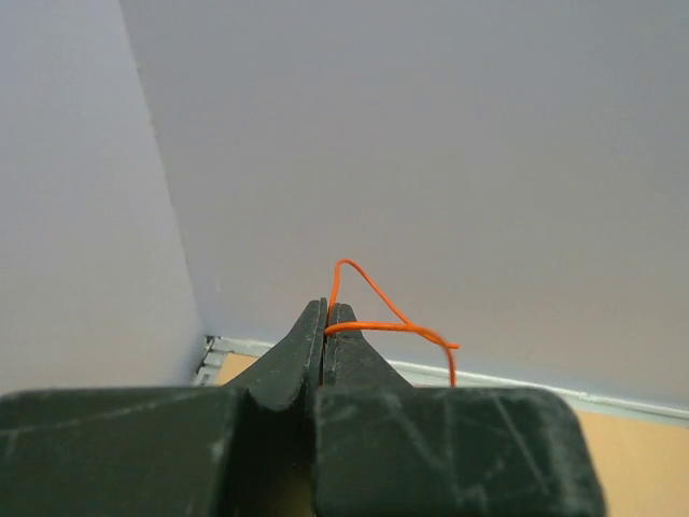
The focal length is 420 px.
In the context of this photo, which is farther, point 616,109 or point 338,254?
point 338,254

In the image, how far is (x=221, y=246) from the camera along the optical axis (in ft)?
1.92

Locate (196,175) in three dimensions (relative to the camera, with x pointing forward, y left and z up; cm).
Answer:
(51.5, 18.5, 11.0)

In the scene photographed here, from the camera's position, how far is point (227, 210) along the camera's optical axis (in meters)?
0.54

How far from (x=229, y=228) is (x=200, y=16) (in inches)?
9.89

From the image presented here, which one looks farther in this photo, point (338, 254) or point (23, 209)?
point (338, 254)

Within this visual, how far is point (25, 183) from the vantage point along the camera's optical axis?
0.33 meters

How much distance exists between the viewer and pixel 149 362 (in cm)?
54.5

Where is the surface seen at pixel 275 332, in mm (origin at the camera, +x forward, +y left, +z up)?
(687, 118, -110)

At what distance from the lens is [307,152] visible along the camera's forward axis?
0.47m

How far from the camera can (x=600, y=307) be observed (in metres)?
0.54

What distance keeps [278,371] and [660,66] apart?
445 mm

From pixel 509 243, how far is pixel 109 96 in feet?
1.51

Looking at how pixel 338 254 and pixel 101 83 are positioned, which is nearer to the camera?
pixel 101 83

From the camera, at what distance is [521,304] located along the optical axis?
56.3cm

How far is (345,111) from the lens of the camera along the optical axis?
1.428ft

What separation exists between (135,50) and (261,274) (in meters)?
0.31
